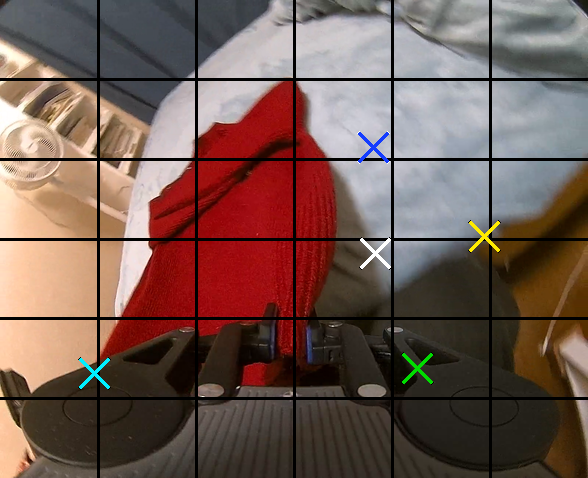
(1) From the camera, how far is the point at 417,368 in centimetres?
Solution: 6.3 cm
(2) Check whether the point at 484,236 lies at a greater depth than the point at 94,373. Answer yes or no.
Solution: Yes
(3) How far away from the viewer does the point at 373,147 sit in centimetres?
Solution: 36.5 cm
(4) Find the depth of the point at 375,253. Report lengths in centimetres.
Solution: 31.0 cm
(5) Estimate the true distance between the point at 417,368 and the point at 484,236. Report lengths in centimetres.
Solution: 25.6 cm
